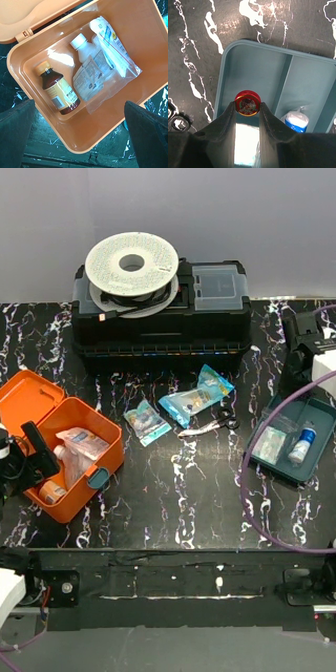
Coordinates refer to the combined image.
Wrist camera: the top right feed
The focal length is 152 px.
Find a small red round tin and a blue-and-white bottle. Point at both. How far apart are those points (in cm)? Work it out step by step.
Small red round tin: at (247, 102), depth ≈ 14.3 cm
Blue-and-white bottle: at (296, 120), depth ≈ 19.9 cm
Difference across the image ≈ 7.0 cm
Depth difference = 19.9 - 14.3 = 5.6 cm
Total distance = √(difference across the image² + depth difference²) = √(7.0² + 5.6²) = 9.0 cm
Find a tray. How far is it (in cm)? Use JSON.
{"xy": [311, 75], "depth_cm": 20.4}
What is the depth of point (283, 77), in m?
0.194
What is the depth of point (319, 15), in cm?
17.9
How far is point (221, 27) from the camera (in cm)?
18.5
